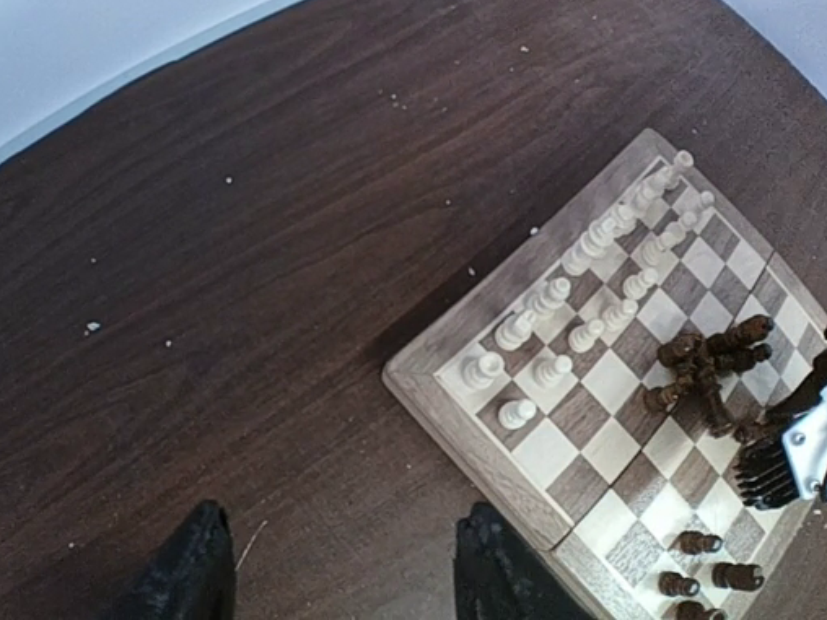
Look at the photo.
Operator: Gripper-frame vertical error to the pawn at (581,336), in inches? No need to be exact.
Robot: The gripper should go 3 in down.
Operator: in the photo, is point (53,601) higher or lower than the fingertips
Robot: In the photo, point (53,601) appears lower than the fingertips.
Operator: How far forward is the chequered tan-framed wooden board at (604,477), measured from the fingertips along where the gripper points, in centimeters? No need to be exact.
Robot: Approx. 13 cm.
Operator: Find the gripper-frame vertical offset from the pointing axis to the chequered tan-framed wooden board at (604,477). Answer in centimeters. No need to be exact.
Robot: Go 15 cm down.
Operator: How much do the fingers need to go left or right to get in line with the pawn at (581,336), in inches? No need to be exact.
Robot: I'd say 5 in right.
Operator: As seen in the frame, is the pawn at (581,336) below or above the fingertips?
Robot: In the frame, the pawn at (581,336) is above the fingertips.
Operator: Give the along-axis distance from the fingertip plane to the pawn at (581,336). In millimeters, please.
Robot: Close to 183 mm.
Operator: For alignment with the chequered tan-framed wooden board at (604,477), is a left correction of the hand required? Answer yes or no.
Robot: No.
